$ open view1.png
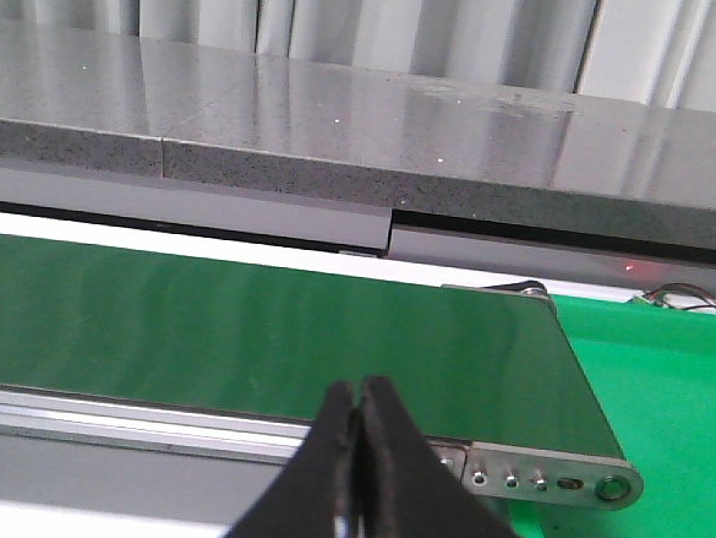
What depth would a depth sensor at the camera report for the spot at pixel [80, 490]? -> About 31.4 cm.
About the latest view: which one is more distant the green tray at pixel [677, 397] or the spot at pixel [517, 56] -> The spot at pixel [517, 56].
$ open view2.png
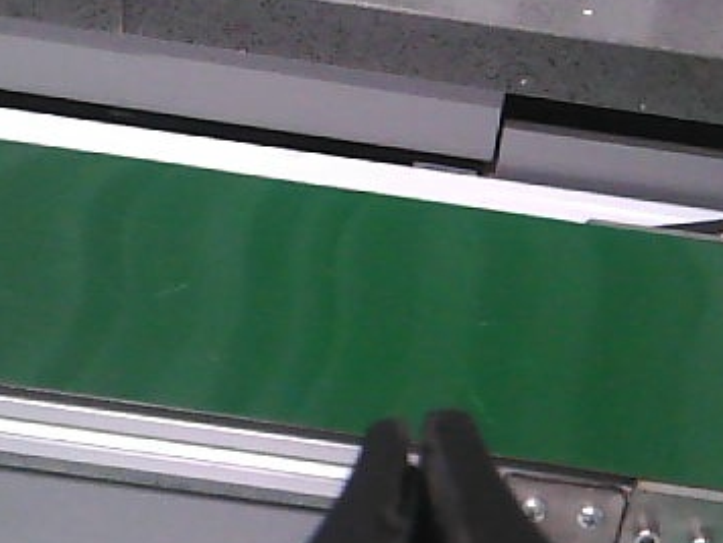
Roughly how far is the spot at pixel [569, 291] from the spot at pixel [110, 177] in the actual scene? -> About 18.3 cm.
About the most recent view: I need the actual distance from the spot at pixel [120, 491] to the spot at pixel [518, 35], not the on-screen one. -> About 33.5 cm.
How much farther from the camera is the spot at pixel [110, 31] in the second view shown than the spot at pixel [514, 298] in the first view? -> 16.3 cm.
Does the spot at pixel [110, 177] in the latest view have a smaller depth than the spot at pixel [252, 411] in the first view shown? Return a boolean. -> False
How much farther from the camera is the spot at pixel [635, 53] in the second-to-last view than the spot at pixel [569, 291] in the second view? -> 72.0 cm.
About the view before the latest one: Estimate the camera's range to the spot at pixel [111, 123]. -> About 58.2 cm.
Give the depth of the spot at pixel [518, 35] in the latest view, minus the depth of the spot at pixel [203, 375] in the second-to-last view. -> 24.4 cm.
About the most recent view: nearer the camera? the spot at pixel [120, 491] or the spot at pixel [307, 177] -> The spot at pixel [120, 491].
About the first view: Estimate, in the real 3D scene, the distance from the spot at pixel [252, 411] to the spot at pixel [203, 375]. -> About 3.5 cm.
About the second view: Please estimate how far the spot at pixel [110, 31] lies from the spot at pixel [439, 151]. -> About 20.2 cm.
